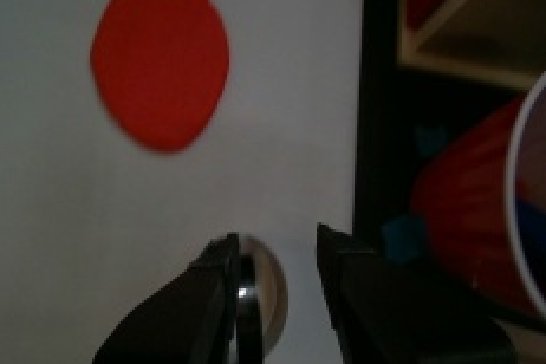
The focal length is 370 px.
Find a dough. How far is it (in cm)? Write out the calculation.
Location: (161, 62)
Opposite edges: (91, 66), (228, 66)
Span in the image = 228 - 91 = 137 px
True span ≈ 8.2 cm
Depth = focal length × true span / span in the image = 370 × 8.2 / 137 = 22.1 cm
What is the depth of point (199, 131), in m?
0.229
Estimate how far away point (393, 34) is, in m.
0.254
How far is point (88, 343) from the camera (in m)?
0.215
